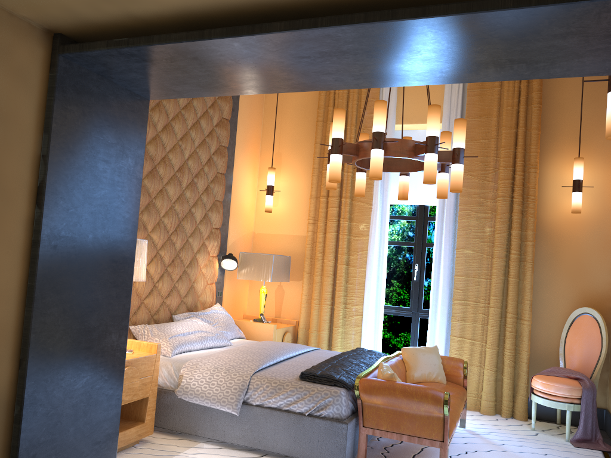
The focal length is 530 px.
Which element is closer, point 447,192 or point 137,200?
point 137,200

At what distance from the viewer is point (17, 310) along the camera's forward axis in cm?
208

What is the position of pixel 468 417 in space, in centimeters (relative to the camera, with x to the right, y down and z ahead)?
(156, 169, 506)

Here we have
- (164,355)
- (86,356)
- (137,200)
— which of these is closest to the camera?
(86,356)

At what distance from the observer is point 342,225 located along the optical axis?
590 cm

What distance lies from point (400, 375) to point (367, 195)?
7.29 feet

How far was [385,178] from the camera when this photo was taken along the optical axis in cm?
587

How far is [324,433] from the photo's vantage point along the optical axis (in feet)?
11.4

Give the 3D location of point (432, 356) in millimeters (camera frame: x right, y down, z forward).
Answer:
(1114, 1026, 4646)

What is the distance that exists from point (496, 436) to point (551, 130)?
3.05 meters

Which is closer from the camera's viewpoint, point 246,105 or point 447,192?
point 447,192

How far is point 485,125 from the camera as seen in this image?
216 inches

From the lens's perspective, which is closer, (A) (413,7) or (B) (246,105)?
(A) (413,7)

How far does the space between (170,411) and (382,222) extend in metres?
3.06

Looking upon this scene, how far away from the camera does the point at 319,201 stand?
6091 mm

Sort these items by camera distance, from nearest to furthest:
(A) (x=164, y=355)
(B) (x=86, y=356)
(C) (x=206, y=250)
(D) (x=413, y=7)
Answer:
1. (D) (x=413, y=7)
2. (B) (x=86, y=356)
3. (A) (x=164, y=355)
4. (C) (x=206, y=250)

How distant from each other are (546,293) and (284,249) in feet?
9.51

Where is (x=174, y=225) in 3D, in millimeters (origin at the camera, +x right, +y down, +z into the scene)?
(-1201, -138, 4852)

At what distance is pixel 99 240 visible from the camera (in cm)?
241

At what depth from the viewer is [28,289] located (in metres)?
2.11

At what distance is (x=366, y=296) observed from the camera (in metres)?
5.78

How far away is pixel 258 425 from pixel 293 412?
279 mm

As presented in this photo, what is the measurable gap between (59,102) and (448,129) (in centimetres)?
436
